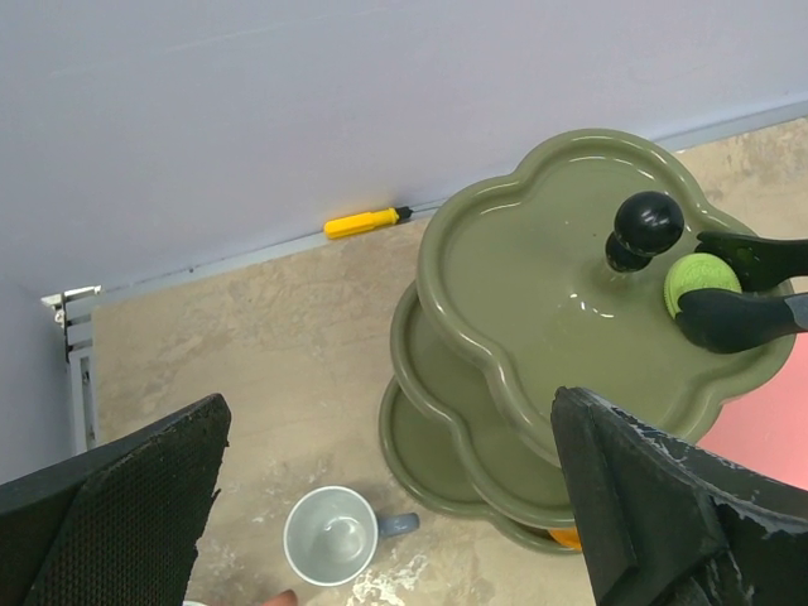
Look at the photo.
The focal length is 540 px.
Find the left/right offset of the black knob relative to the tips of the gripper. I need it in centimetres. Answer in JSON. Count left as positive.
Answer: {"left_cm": -10.5}
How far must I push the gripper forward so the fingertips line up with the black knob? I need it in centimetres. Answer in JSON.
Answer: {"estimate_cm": 10.5}
